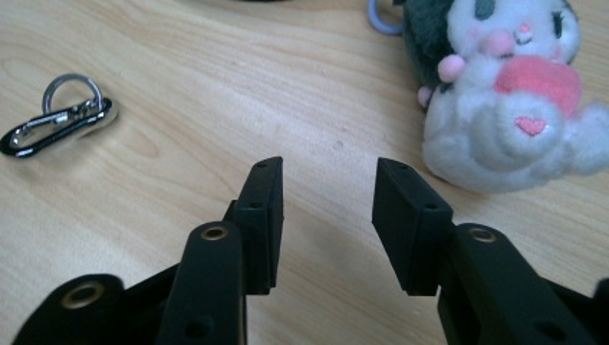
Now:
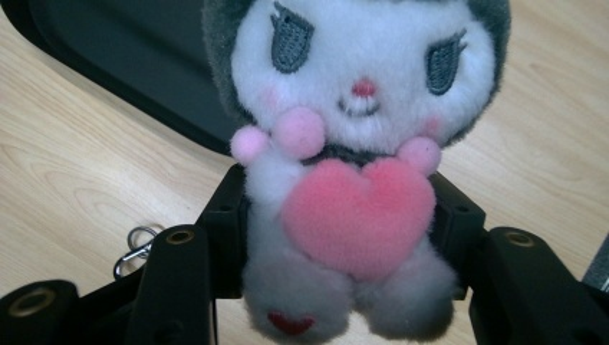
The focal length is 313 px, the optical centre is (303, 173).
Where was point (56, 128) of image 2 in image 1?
out of view
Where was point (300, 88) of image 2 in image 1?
moved
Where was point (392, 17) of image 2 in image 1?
out of view
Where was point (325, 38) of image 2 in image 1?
moved
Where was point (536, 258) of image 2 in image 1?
on the gripper
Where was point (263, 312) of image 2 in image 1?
moved
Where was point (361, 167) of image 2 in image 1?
moved
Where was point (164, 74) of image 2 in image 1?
out of view
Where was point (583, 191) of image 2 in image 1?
out of view
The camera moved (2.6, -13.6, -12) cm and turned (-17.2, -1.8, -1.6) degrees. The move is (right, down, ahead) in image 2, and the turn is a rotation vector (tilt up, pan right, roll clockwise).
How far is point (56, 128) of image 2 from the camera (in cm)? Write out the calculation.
In image 1: out of view, so can't triangulate
Depth by eye ≈ 26.6 cm
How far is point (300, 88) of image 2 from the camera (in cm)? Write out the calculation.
In image 1: it moved, so can't triangulate
Depth by eye ≈ 6.4 cm
